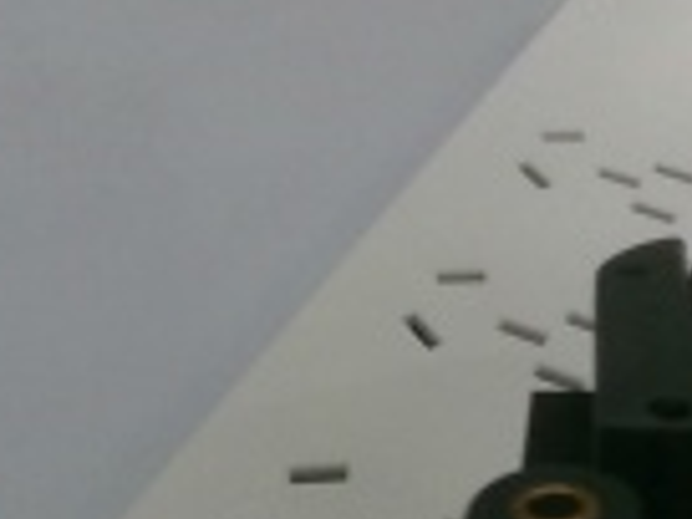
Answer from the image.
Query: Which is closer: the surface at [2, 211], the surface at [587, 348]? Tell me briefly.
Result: The surface at [587, 348], it seems.
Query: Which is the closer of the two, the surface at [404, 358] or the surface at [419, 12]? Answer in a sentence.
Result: The surface at [404, 358] is closest.
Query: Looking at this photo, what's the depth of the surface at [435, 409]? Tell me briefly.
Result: Roughly 16.5 cm from the viewpoint.
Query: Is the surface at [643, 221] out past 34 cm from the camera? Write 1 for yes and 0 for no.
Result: 0
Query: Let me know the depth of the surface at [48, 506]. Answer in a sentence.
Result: It's 18.8 cm away.
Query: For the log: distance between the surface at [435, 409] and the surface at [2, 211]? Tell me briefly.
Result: Somewhere around 11.6 cm.
